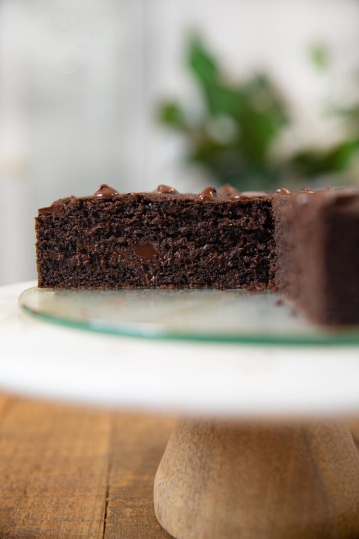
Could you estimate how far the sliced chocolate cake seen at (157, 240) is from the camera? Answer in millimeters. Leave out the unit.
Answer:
406
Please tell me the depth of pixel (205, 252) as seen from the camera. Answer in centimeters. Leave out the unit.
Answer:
40.5
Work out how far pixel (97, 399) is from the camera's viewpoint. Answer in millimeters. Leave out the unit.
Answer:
297
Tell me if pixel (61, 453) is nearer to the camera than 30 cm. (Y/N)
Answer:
N.
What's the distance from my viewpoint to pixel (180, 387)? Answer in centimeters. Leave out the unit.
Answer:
29.6
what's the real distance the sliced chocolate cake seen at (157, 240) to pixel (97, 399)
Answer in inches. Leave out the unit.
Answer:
4.9
